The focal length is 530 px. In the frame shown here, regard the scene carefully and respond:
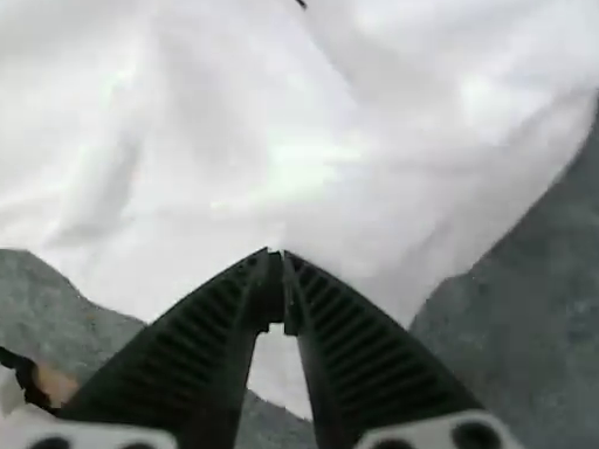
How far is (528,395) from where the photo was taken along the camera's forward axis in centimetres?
21.7

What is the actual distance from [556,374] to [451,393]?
0.470 feet

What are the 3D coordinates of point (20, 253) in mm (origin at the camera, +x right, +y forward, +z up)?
(-109, 213, -11)

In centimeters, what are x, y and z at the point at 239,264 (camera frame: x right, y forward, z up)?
(-1.4, 12.6, -0.9)

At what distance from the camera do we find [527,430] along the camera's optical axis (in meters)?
0.23

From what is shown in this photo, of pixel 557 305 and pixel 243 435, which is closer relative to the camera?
pixel 557 305

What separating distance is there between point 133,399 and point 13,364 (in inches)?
7.84

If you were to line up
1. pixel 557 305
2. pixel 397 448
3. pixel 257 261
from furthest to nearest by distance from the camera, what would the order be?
pixel 557 305 → pixel 257 261 → pixel 397 448

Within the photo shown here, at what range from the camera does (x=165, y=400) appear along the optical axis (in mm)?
89

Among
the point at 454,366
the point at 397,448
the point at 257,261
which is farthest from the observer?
the point at 454,366

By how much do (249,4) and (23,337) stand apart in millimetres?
195

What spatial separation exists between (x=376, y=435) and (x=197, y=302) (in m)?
0.05

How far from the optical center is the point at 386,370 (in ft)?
0.31

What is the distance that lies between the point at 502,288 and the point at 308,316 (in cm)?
10.3

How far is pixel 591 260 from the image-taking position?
0.17 m

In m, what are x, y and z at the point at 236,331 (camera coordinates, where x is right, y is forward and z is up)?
(-0.012, 0.106, -0.021)

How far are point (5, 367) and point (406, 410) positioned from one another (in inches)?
9.00

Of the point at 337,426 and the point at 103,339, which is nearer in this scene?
the point at 337,426

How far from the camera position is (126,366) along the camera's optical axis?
96 mm

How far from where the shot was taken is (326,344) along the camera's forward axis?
10.2 centimetres

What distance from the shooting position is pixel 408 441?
78 mm

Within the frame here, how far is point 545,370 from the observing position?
0.21 meters

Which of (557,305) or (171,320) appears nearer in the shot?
(171,320)
